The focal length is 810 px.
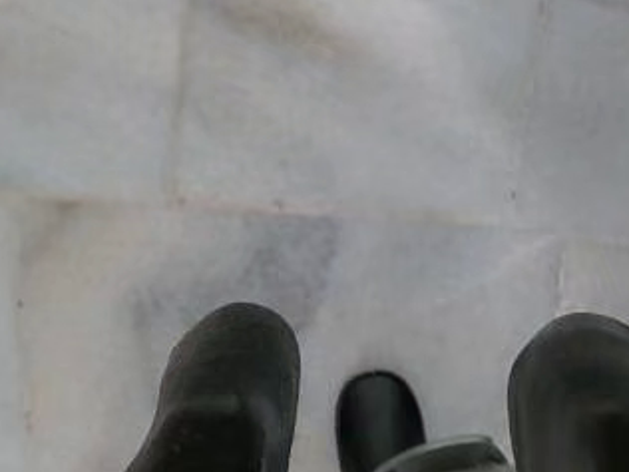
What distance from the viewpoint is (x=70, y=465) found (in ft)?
2.194

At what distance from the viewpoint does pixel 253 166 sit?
67.8 centimetres

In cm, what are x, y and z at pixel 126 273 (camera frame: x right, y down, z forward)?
(-15.5, 3.2, 67.6)

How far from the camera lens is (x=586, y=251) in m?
0.665

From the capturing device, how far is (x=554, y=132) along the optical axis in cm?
67.2

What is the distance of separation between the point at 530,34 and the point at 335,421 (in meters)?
0.355

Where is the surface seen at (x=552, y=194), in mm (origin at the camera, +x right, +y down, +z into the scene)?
(196, -34, 669)

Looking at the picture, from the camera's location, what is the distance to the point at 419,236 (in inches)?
26.40

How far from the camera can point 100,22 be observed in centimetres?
68.5

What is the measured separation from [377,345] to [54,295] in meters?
0.269

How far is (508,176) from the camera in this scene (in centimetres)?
67.1

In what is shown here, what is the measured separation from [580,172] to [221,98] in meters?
0.300

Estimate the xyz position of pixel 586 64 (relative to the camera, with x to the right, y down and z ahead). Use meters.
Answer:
(0.223, -0.140, 0.674)

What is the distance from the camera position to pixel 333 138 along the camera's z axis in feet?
2.220

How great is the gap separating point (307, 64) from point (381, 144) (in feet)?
0.288

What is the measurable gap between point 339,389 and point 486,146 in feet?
0.767

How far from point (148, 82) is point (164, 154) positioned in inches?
2.32

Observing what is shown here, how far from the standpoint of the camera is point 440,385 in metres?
0.663
